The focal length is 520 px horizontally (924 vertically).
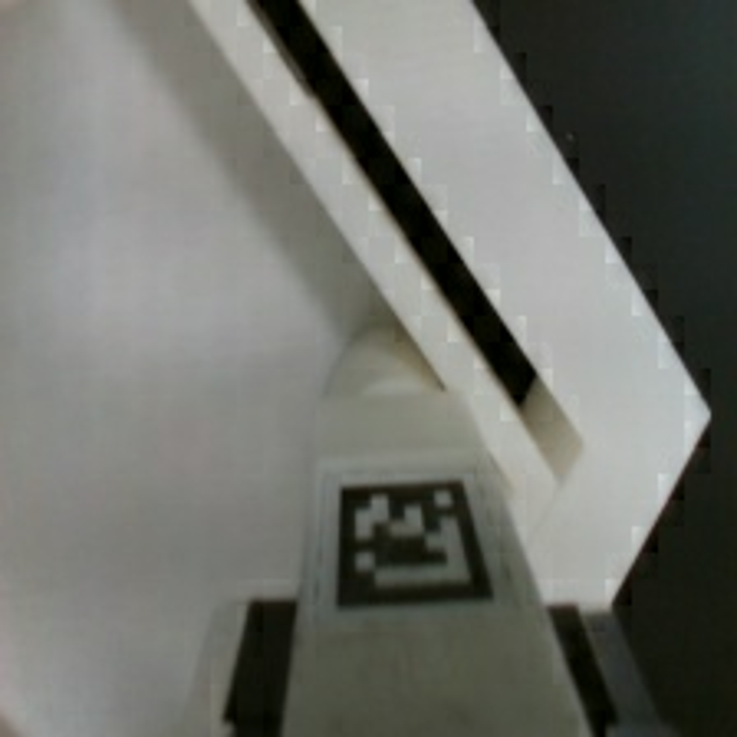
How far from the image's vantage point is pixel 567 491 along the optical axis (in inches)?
4.46

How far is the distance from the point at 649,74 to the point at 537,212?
0.047 metres

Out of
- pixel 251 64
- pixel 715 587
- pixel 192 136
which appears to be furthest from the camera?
pixel 715 587

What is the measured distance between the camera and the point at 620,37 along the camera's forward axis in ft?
0.411

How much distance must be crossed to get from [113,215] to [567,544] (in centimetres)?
11.4

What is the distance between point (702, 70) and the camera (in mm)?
127

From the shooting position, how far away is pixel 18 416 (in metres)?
0.132

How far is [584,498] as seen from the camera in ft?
0.374

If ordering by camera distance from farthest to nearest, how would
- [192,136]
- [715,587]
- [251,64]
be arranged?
[715,587], [192,136], [251,64]

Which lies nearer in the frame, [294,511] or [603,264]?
[603,264]

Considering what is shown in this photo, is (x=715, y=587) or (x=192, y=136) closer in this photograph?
(x=192, y=136)

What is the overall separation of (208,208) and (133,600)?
0.064m

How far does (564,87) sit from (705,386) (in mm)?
61

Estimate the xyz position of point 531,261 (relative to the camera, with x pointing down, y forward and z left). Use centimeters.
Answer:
(-1.2, 10.5, -3.2)

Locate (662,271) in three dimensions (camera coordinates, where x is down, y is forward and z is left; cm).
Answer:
(-1.3, 13.5, -7.5)

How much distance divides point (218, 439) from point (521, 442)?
76 millimetres

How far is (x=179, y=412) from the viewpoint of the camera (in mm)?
133

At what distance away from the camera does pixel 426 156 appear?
10.1 cm

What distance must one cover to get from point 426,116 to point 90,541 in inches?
4.21

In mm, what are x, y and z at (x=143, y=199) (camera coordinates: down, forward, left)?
(-22, 125, 55)

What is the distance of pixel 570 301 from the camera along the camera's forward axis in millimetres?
107

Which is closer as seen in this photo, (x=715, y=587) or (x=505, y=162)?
(x=505, y=162)

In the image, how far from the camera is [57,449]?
0.134 m
